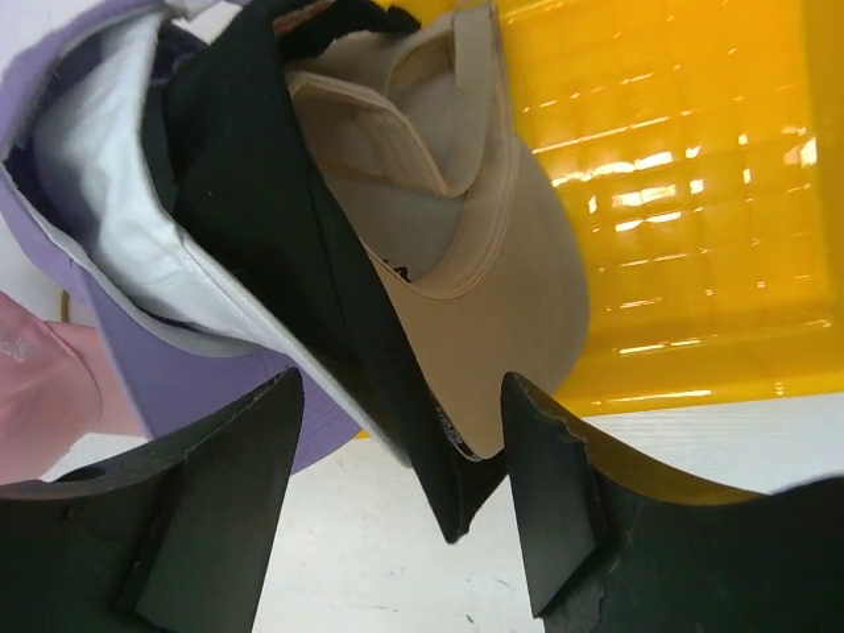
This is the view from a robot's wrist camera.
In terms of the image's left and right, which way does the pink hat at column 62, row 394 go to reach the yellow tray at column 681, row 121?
right
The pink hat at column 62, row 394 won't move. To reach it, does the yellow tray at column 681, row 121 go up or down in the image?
down
